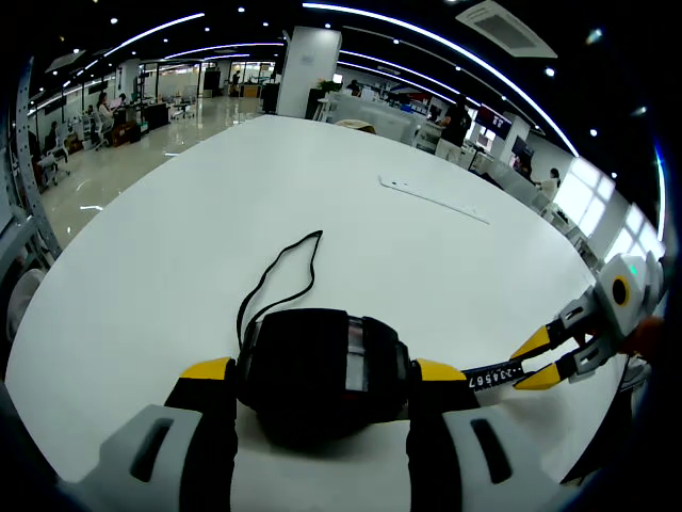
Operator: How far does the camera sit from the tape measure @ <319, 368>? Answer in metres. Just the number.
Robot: 0.077
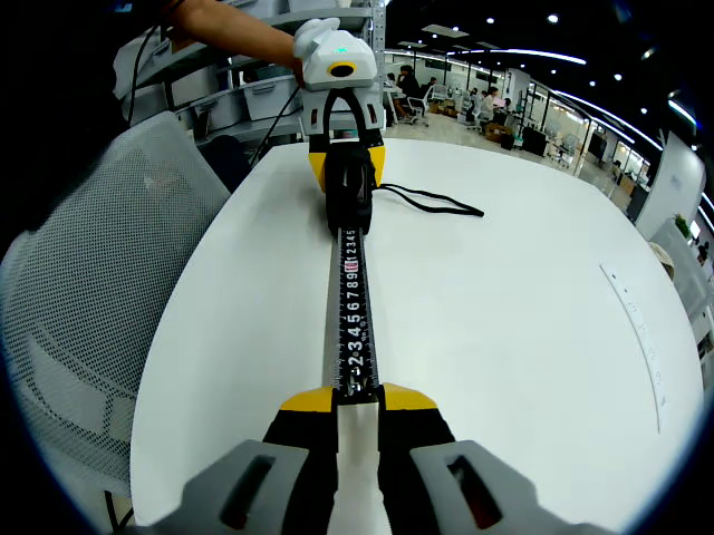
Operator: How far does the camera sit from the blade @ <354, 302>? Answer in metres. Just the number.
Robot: 0.161
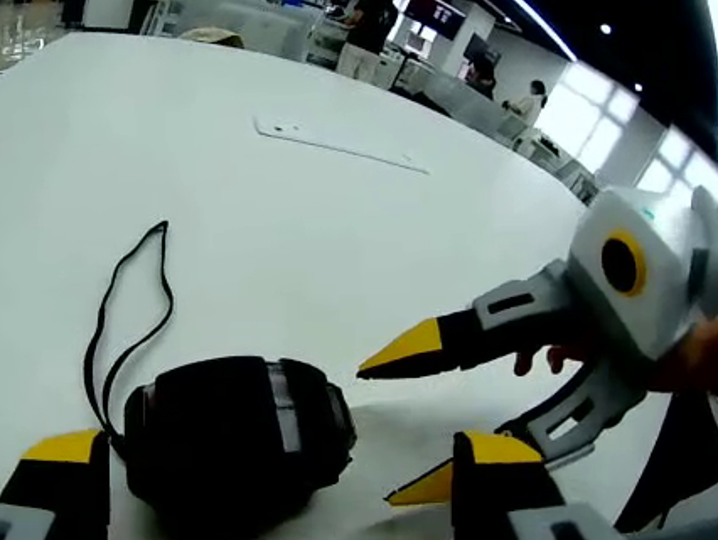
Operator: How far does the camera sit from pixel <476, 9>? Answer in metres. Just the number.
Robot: 4.945
